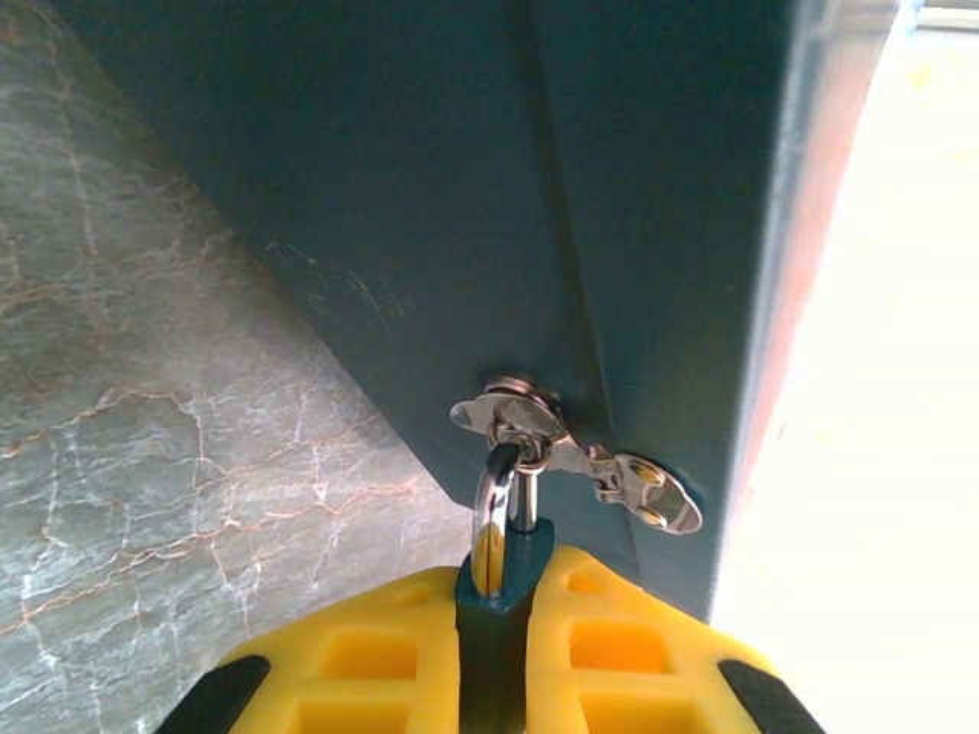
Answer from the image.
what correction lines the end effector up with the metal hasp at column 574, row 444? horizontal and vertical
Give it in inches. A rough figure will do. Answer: 0 right and 1 up
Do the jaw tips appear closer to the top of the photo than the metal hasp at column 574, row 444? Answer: no
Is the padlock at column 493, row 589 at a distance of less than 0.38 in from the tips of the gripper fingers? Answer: no
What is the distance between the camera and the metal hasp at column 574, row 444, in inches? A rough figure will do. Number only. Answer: 3
